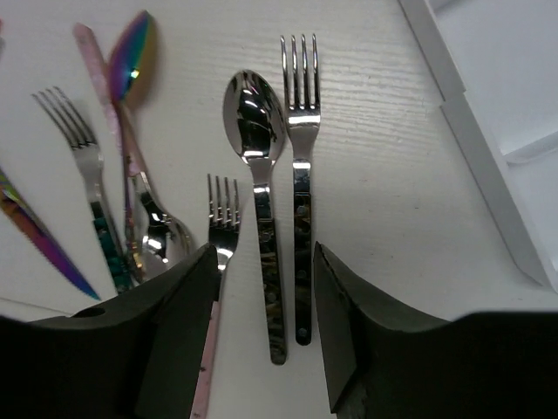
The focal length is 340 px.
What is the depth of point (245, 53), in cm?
23.3
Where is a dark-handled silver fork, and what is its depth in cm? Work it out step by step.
Pixel: (53, 100)
Edge pixels: (51, 88), (123, 255)
Apparent size = √((123 − 51)² + (255 − 88)²) = 182 px
True size ≈ 14.1 cm
Distance from the camera = focal length × true size ÷ apparent size = 340 × 14.1 ÷ 182 = 26.3 cm
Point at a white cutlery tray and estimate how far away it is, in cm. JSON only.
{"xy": [491, 50], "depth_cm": 20.5}
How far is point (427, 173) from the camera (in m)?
0.227
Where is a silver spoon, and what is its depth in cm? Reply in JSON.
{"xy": [253, 117], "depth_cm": 21.5}
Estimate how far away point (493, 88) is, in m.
0.209
